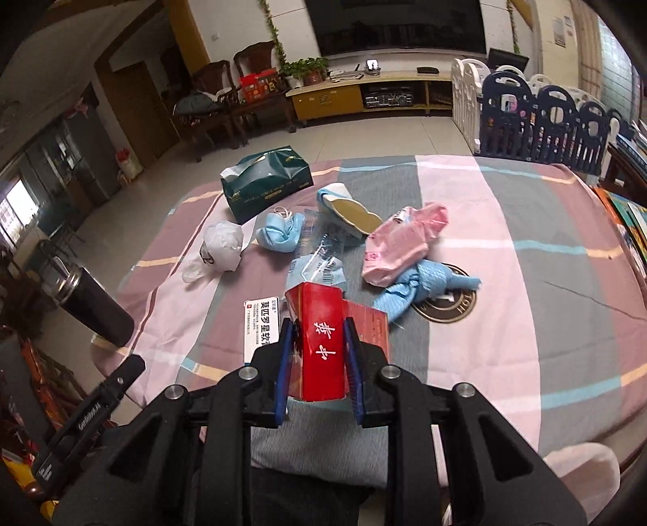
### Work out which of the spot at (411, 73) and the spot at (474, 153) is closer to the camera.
the spot at (474, 153)

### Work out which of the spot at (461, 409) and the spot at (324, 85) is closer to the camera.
the spot at (461, 409)

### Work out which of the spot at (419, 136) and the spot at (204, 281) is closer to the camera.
the spot at (204, 281)

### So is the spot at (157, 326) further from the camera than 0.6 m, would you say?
nope

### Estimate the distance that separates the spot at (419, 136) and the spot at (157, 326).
1.91 m

